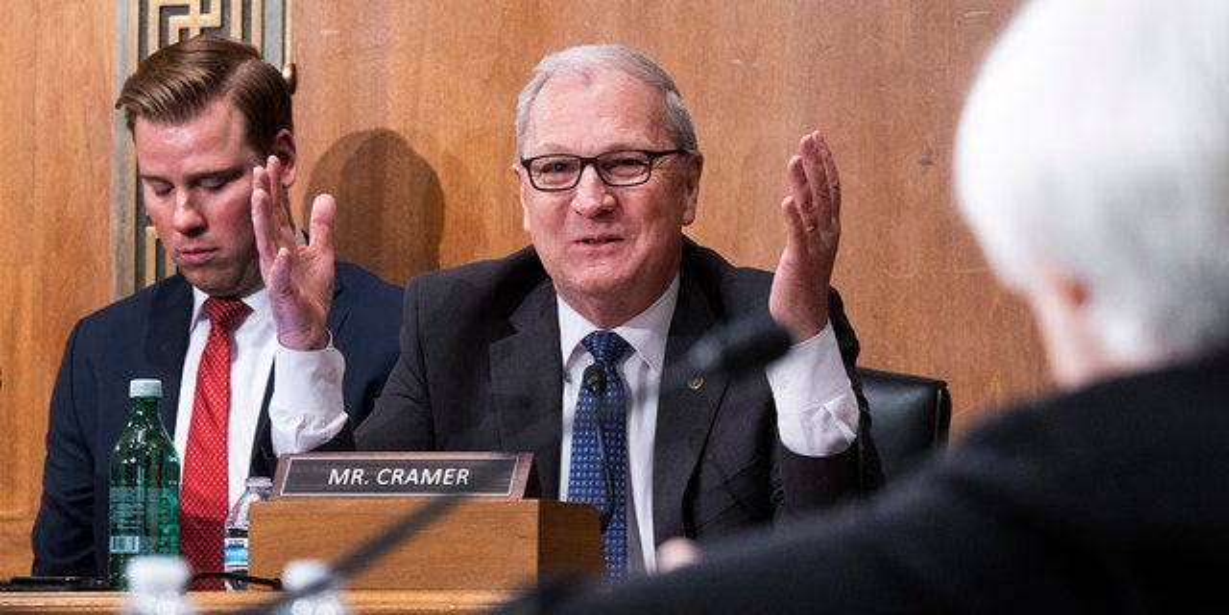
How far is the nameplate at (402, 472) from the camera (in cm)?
451.2
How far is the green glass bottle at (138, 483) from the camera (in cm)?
544.5
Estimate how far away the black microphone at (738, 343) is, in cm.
283.6
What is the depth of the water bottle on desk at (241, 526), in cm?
526.2
